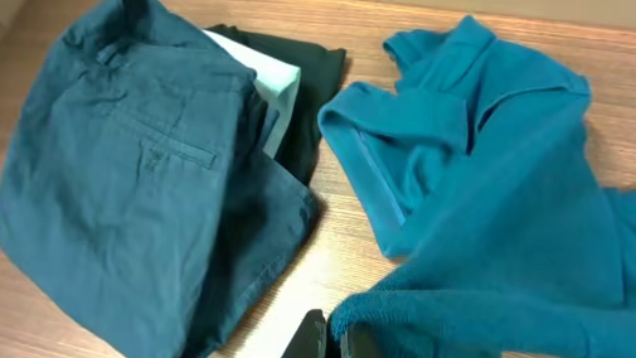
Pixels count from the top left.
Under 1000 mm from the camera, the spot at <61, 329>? yep
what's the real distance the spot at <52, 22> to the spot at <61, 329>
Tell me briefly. 418 mm or so.
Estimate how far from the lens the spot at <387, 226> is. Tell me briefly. The depth is 370 mm.
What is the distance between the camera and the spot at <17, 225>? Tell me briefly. That's 368 mm.
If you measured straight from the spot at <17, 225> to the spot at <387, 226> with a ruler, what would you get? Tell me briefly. Roughly 327 mm in a straight line.
